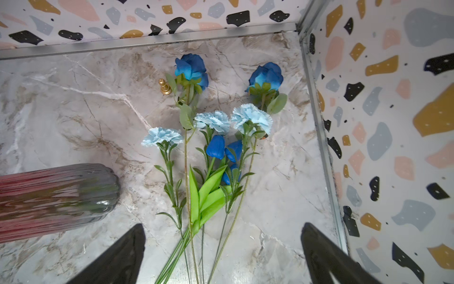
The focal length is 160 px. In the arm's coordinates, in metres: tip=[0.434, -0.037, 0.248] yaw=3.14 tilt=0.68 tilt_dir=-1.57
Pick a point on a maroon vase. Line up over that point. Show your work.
Maroon vase: at (56, 196)
Going straight down, the gripper lands at: (225, 196)
Offset right in the image ~ -0.226 m
Offset up in the image ~ 0.005 m
Image right, in the arm's axes = (cos(yaw), sin(yaw)) = (cos(3.14), sin(3.14)) = (-1.000, 0.002)
Image up, in the arm's axes = (-sin(yaw), cos(yaw)) = (-0.002, -1.000)
Move = offset right * image right + offset up * image up = -0.226 * (-1.000, 0.002) + 0.005 * (-0.002, -1.000) = (0.226, -0.005) m
New position = tip + move = (0.434, -0.037) + (0.226, -0.005) = (0.660, -0.042) m
Length of the move = sqrt(0.226**2 + (-0.005)**2) = 0.226 m
Lined up before moving (within 0.02 m)? 0.226 >= 0.02, so no
